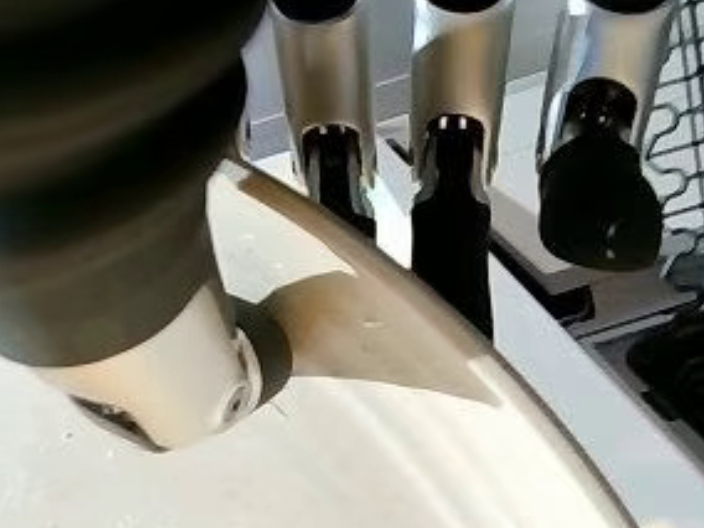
### depth from camera for the spot at pixel [420, 514]
1. 3.7 cm
2. 13.0 cm
3. 24.2 cm
4. 7.0 cm
2.

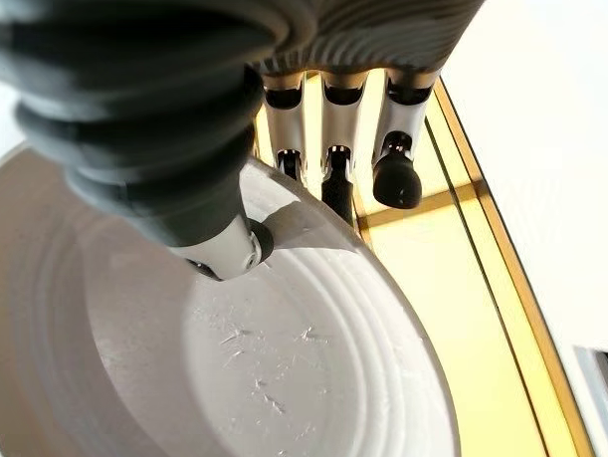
### depth from camera for the spot at pixel [316, 440]
1. 21.0 cm
2. 14.2 cm
2.

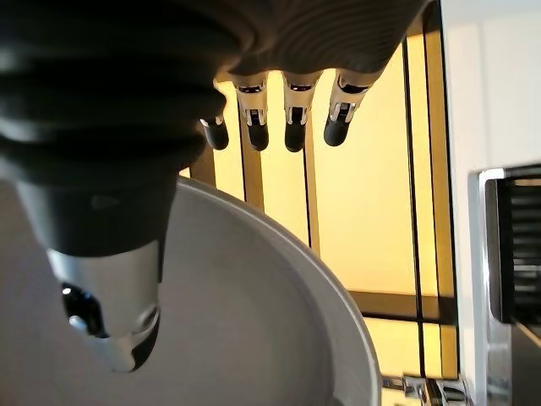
### depth from camera for the spot at pixel [232, 352]
1. 7.2 cm
2. 15.2 cm
2.

